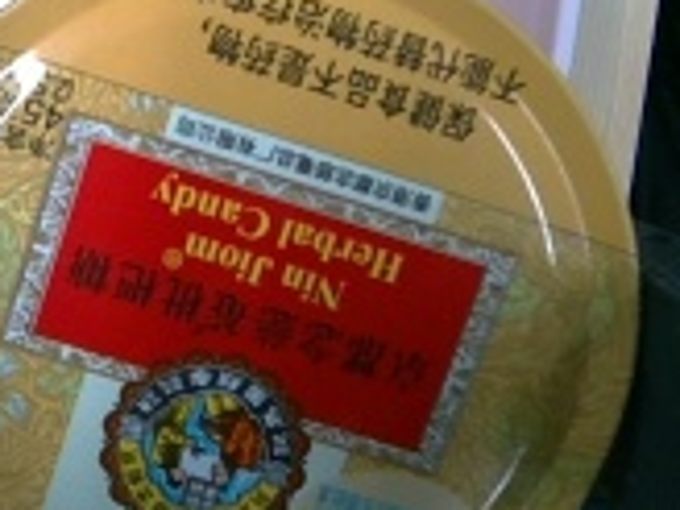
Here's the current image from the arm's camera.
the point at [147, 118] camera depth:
72 millimeters
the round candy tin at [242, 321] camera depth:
77 millimeters
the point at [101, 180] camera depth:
72 millimeters
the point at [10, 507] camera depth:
77 millimeters
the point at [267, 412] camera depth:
79 millimeters
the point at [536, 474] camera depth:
86 millimeters
